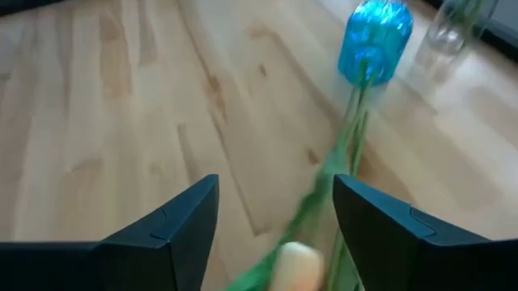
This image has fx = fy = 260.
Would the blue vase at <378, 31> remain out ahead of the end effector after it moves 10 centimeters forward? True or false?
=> True.
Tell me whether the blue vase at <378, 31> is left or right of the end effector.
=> Right.
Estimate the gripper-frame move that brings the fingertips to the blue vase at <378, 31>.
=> Right by 11.4 centimeters, then up by 7.0 centimeters, then forward by 19.8 centimeters.
